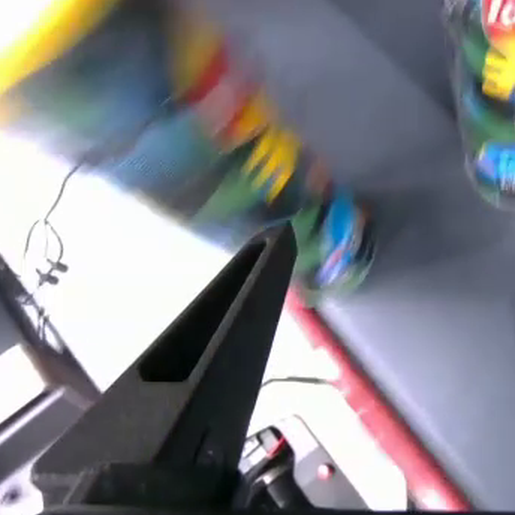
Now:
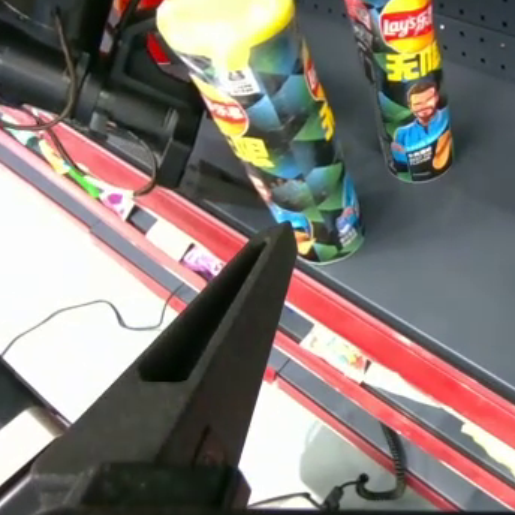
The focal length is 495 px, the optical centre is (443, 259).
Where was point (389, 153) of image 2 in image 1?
[471, 162]
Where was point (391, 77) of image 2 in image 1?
[490, 89]
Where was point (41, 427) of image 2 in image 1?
[30, 373]
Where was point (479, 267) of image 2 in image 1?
out of view
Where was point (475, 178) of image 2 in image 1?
out of view
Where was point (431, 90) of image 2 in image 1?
out of view
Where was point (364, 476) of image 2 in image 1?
hidden
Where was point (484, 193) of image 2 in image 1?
out of view
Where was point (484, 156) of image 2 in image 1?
out of view
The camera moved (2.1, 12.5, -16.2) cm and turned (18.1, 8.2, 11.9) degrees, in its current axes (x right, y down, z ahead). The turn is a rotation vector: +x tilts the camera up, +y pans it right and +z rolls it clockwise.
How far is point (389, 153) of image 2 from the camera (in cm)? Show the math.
In image 1: (471, 162)
Lens distortion: small
Corrected for the turn = (471, 162) rotated by (-18.1, -8.2, -11.9) degrees = (396, 323)
Disparity in y = 323 − 153 = 170 px
Pixels from centre = 323 − 259 = 64 px
Depth = (focal length × move down − pixels from centre × move ahead) ÷ disparity = (495 × 12.5 − 64 × (-16.2)) ÷ 170 = (6187.5 − (-1036.8)) ÷ 170 = 7224.3 ÷ 170 = 42.5 cm
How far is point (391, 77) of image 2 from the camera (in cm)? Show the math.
In image 1: (490, 89)
Lens distortion: small
Corrected for the turn = (490, 89) rotated by (-18.1, -8.2, -11.9) degrees = (400, 252)
Disparity in y = 252 − 77 = 175 px
Pixels from centre = 252 − 259 = -7 px
Depth = (focal length × move down − pixels from centre × move ahead) ÷ disparity = (495 × 12.5 − (-7) × (-16.2)) ÷ 175 = (6187.5 − 113.4) ÷ 175 = 6074.1 ÷ 175 = 34.7 cm
